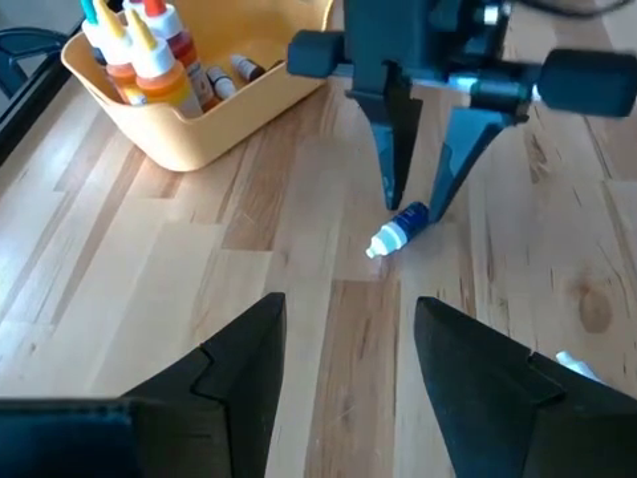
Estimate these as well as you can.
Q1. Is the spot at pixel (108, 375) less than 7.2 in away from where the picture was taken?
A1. nope

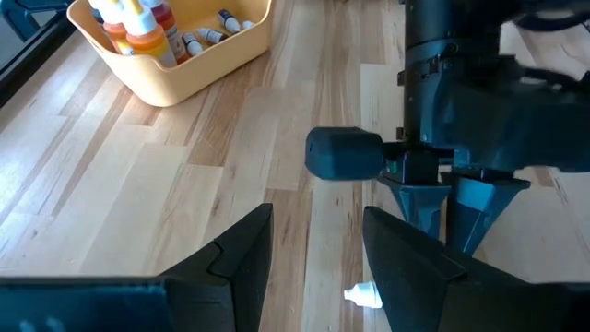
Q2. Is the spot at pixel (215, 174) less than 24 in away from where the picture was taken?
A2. yep

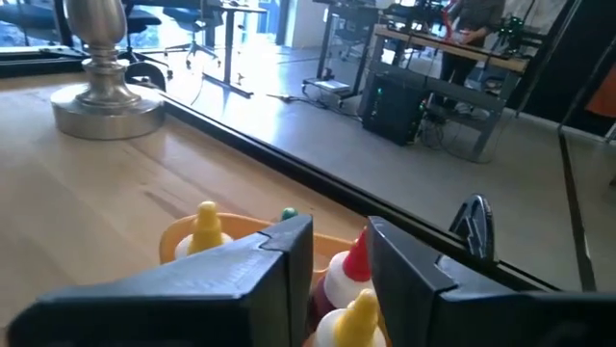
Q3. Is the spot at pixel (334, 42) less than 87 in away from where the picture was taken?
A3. nope

